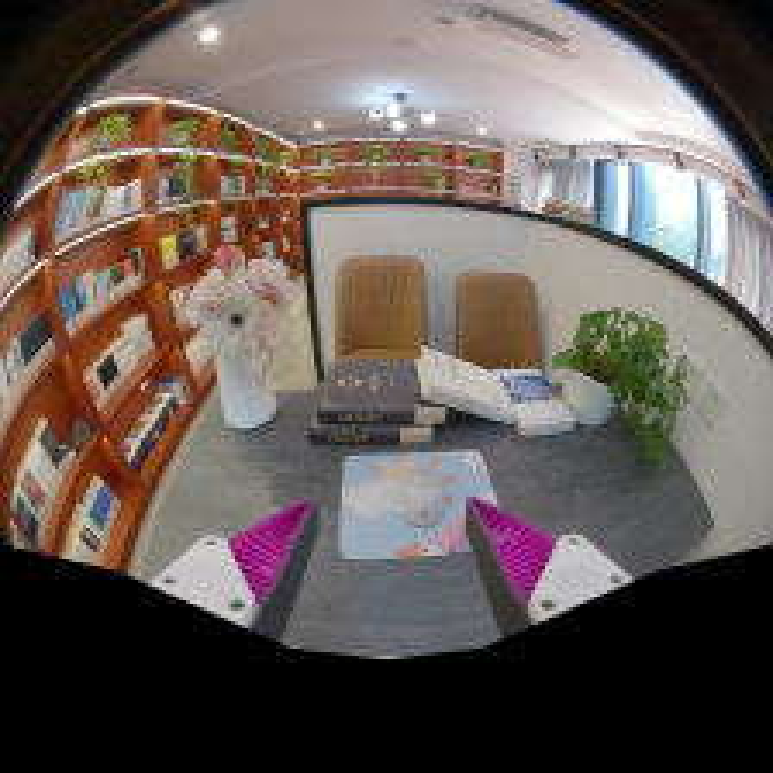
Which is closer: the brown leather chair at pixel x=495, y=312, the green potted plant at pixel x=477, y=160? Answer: Measured from the camera, the closer of the brown leather chair at pixel x=495, y=312 and the green potted plant at pixel x=477, y=160 is the brown leather chair.
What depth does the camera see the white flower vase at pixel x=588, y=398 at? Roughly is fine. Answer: The distance between the camera and the white flower vase at pixel x=588, y=398 comes out to 0.55m.
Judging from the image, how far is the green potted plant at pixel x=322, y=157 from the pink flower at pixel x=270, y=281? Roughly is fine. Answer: Measured in 3D, the distance from the green potted plant at pixel x=322, y=157 to the pink flower at pixel x=270, y=281 is 4.49m.
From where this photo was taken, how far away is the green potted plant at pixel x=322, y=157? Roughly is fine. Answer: Looking through the camera, the green potted plant at pixel x=322, y=157 is about 3.44m away.
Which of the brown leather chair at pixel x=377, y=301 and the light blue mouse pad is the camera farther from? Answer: Checking the brown leather chair at pixel x=377, y=301 against the light blue mouse pad, the farther from the camera turns out to be the brown leather chair.
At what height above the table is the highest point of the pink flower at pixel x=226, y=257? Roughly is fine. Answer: The top of the pink flower at pixel x=226, y=257 is 0.37m above the table.
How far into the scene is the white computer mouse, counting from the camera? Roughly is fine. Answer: The white computer mouse lies at roughly 0.46m from the camera.
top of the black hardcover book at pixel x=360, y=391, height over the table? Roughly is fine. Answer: The top of the black hardcover book at pixel x=360, y=391 is 0.07m above the table.
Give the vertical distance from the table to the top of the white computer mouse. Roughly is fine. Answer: The top of the white computer mouse is 0.02m above the table.
